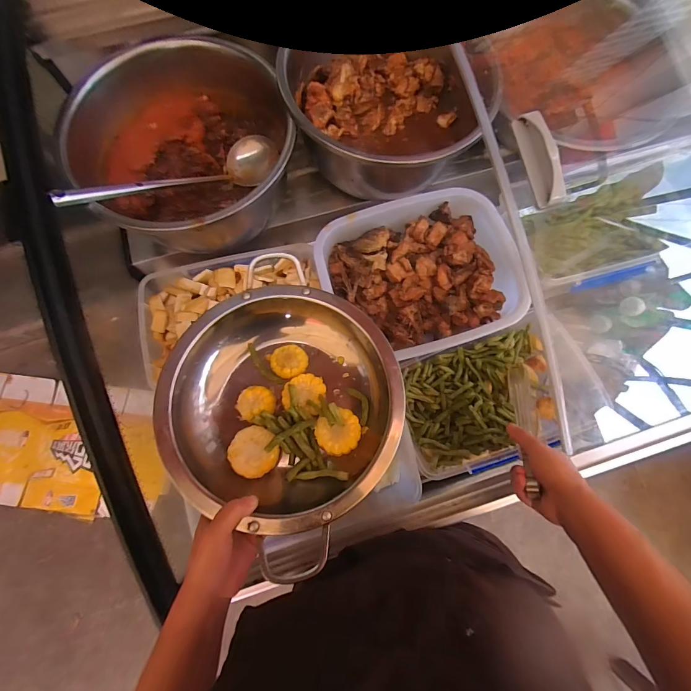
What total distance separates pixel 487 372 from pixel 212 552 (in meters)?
0.488

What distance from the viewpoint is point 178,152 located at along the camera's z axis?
57.0 centimetres

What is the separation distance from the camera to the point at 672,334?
1738 mm

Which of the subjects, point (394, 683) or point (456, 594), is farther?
point (456, 594)

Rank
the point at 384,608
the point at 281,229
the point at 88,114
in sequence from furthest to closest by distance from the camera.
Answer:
the point at 281,229 → the point at 88,114 → the point at 384,608

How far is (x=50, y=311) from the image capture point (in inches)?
14.39

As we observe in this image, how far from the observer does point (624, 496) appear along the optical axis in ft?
3.785

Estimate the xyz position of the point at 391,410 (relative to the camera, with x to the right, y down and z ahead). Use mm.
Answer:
(53, 76, 401)

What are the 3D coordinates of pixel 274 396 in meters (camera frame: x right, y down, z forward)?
(-0.091, 0.066, 0.443)

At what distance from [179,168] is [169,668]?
646 millimetres

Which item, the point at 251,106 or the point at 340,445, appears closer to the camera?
the point at 340,445

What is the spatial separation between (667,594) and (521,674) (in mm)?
171

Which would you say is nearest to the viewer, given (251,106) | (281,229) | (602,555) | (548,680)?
(548,680)

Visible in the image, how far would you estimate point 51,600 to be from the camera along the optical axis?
110.2cm

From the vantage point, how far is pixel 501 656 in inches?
8.39

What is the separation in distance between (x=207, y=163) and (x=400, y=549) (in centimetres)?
64.4

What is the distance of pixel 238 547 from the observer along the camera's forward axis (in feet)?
1.162

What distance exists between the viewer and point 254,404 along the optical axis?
0.413 m

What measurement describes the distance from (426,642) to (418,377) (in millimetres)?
413

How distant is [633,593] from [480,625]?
0.505ft

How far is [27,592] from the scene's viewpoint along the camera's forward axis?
1.120m

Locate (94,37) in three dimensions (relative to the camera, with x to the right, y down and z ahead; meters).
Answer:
(-0.373, -0.457, 0.510)

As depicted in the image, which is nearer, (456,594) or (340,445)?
(456,594)
